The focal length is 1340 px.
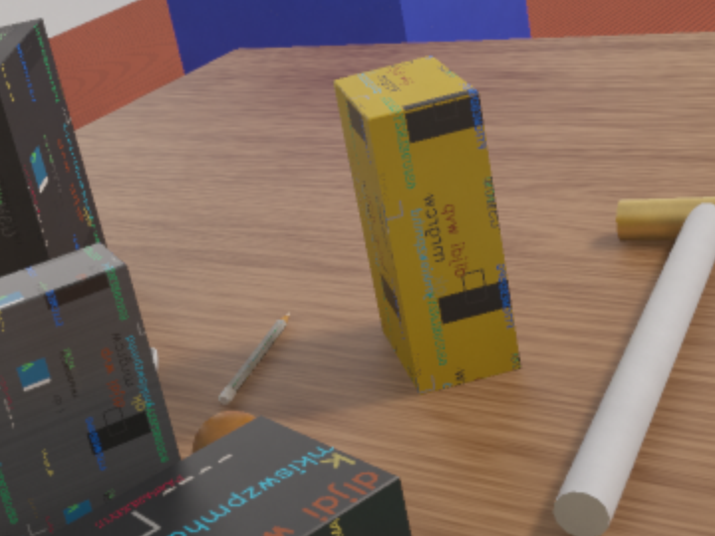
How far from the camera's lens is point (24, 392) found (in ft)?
1.816

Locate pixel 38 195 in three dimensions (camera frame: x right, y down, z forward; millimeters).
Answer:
(-209, -48, 870)

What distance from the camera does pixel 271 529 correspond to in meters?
0.529

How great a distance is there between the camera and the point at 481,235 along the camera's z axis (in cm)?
72.5

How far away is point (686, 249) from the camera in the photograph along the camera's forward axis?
2.638ft

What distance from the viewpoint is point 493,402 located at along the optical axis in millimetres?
731

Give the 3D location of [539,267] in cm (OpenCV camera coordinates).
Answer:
(11.7, 0.0, 88.2)

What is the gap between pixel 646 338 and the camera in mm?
712

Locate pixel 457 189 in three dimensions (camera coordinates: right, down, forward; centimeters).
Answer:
(5.2, -4.1, 71.3)

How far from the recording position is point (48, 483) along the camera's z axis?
57.0cm

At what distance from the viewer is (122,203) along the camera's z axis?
1.172 meters

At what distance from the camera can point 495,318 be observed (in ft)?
2.443
